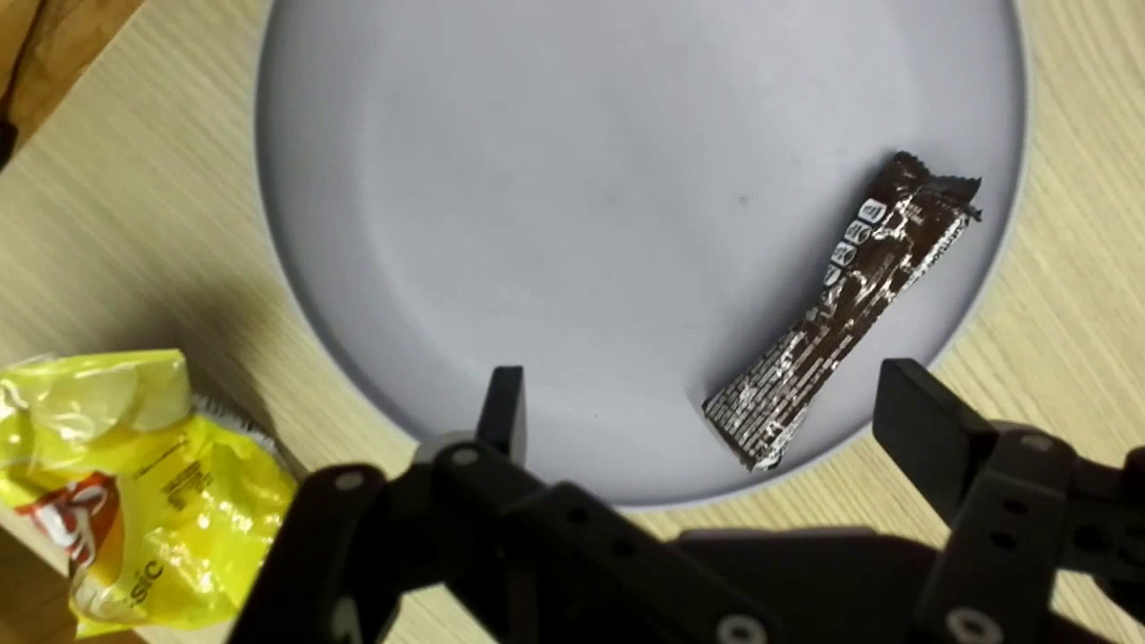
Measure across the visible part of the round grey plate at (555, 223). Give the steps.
Actual size ≈ 26.8 cm
Edges: (278, 254), (996, 254)
Size in the image = 996 − 278 = 718 px
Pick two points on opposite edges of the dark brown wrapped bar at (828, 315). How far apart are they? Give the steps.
Actual size ≈ 12.5 cm
Edges: (725, 441), (944, 176)
Size in the image = √((944 − 725)² + (441 − 176)²) = 344 px
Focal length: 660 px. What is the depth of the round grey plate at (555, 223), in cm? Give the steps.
Depth = focal length × actual size / size in the image = 660 × 26.8 / 718 = 24.6 cm
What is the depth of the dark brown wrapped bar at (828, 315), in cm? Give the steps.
Depth = focal length × actual size / size in the image = 660 × 12.5 / 344 = 24.0 cm
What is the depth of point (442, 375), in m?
0.270
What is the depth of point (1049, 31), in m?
0.221
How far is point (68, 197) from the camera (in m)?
0.269
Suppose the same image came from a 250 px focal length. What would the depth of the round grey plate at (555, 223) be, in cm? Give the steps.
Depth = focal length × actual size / size in the image = 250 × 26.8 / 718 = 9.3 cm
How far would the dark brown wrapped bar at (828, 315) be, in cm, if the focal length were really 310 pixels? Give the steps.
Depth = focal length × actual size / size in the image = 310 × 12.5 / 344 = 11.3 cm
